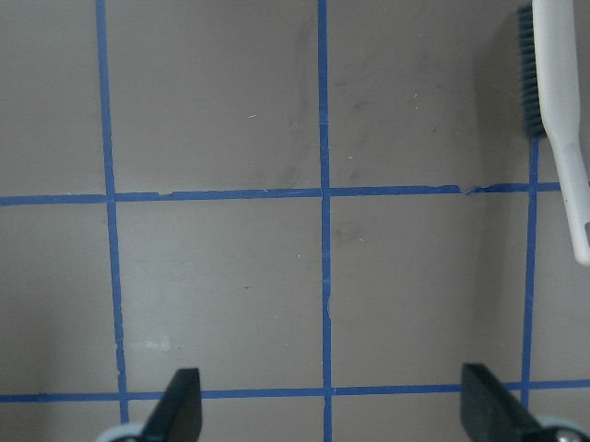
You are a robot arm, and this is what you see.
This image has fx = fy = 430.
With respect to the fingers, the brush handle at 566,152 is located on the right.
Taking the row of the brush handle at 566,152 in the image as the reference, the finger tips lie below it.
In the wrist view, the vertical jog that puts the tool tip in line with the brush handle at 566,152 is 9.9 cm up.
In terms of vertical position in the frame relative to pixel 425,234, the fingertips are further down.
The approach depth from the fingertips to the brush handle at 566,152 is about 28.0 cm.
